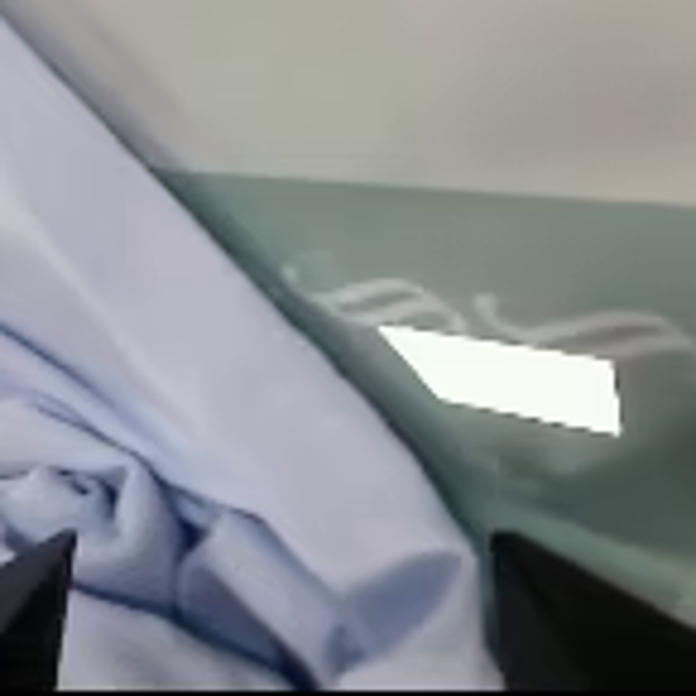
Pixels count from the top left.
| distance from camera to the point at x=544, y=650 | 171 millimeters. |
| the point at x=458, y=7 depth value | 129 millimeters. |
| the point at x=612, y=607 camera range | 161 millimeters. |
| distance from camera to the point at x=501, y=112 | 134 millimeters. |
